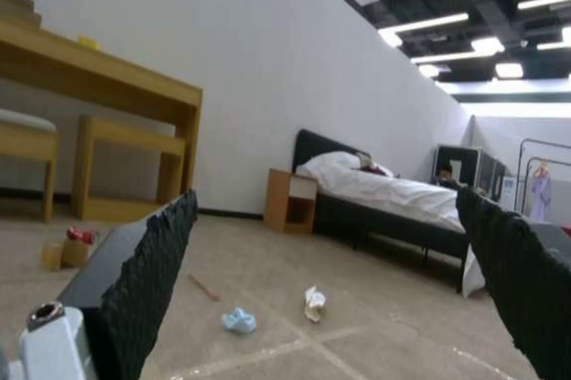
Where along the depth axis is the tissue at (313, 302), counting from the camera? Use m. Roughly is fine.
about 1.34 m
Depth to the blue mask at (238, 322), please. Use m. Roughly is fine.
about 1.07 m
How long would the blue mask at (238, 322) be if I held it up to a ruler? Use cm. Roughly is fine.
about 12 cm
